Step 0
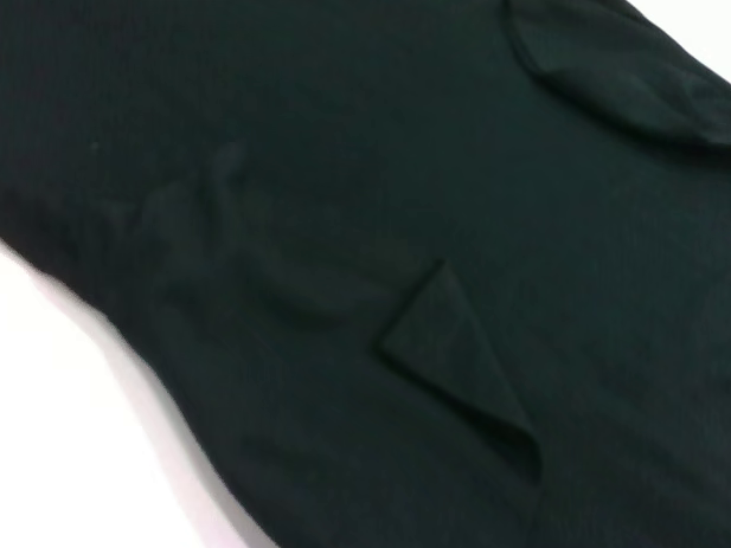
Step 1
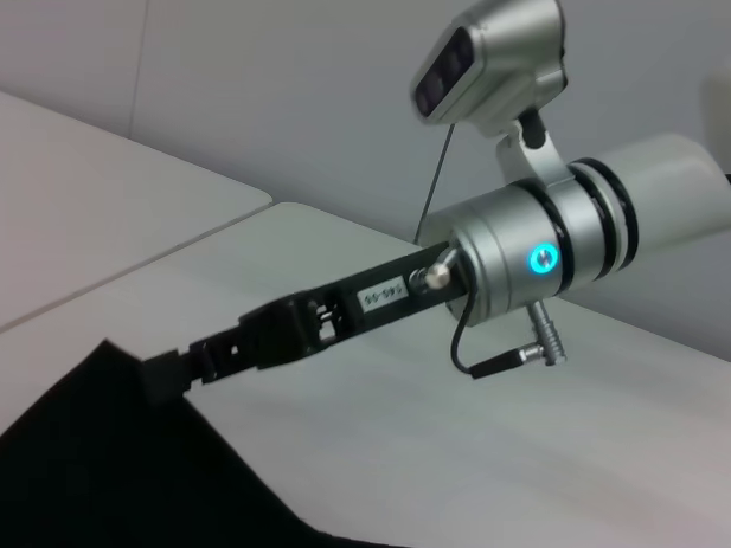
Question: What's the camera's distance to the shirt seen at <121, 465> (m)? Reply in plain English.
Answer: Along the camera's viewing axis, the shirt seen at <121, 465> is 0.358 m out.

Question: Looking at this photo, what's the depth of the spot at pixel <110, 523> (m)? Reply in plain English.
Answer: Along the camera's viewing axis, the spot at pixel <110, 523> is 0.327 m out.

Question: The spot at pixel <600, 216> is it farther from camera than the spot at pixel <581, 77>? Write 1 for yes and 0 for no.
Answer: 0

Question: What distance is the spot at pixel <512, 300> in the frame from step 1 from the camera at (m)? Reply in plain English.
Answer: From the lens, the spot at pixel <512, 300> in the frame from step 1 is about 0.318 m away.

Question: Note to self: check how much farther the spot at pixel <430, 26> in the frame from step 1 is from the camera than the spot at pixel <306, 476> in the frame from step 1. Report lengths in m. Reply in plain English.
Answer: Relative to the spot at pixel <306, 476> in the frame from step 1, the spot at pixel <430, 26> in the frame from step 1 is further back by 0.351 m.

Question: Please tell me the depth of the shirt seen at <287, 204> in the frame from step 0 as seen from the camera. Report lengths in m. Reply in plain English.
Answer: The camera is separated from the shirt seen at <287, 204> in the frame from step 0 by 0.320 m.

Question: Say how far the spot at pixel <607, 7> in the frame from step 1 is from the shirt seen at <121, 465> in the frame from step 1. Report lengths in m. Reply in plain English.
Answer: The distance from the spot at pixel <607, 7> in the frame from step 1 to the shirt seen at <121, 465> in the frame from step 1 is 0.606 m.

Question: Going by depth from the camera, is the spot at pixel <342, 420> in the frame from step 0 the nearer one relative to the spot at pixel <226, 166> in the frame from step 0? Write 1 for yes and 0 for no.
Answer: 1

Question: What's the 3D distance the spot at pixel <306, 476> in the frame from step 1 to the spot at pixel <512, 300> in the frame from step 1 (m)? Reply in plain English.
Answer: The distance from the spot at pixel <306, 476> in the frame from step 1 to the spot at pixel <512, 300> in the frame from step 1 is 0.162 m.

